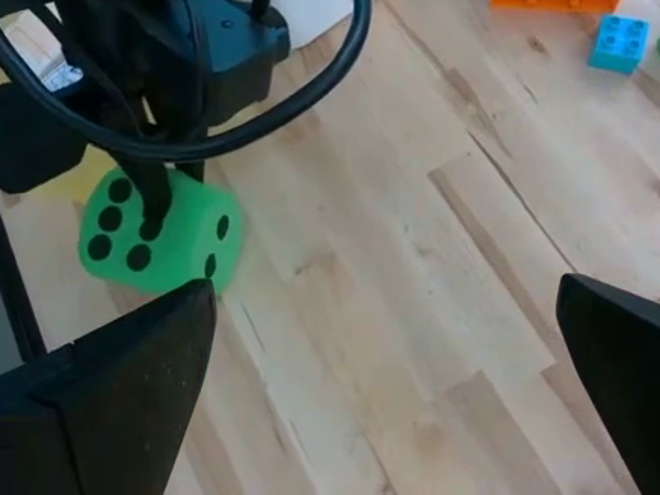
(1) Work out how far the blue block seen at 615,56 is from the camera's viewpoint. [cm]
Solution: 34.7 centimeters
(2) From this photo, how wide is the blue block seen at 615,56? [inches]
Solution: 1.2 inches
